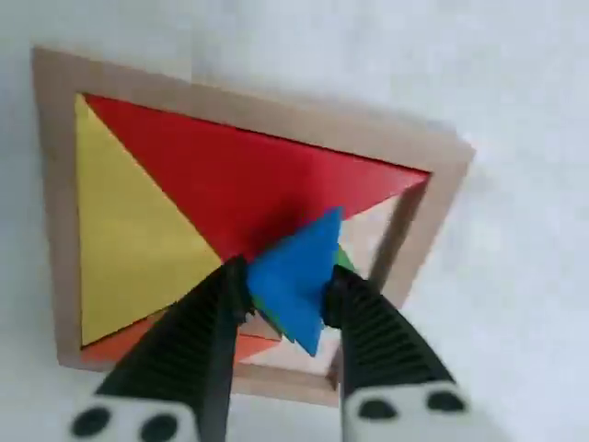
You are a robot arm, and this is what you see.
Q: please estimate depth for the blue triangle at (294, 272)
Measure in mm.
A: Around 115 mm.
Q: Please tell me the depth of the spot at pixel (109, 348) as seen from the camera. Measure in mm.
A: Depth: 149 mm.
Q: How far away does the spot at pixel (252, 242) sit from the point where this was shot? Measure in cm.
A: 12.7 cm from the camera.
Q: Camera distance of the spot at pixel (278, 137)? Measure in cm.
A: Close to 11.2 cm.
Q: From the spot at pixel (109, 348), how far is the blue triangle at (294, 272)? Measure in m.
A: Approximately 0.081 m.
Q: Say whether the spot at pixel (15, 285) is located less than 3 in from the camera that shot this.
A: No
